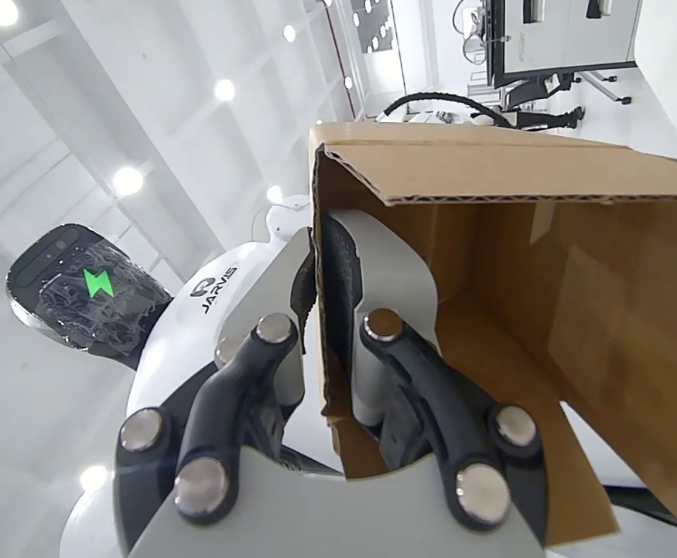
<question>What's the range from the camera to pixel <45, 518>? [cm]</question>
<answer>That's 301.5 centimetres.</answer>
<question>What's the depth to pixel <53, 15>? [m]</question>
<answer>About 2.909 metres.</answer>
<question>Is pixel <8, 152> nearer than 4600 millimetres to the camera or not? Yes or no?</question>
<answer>yes</answer>
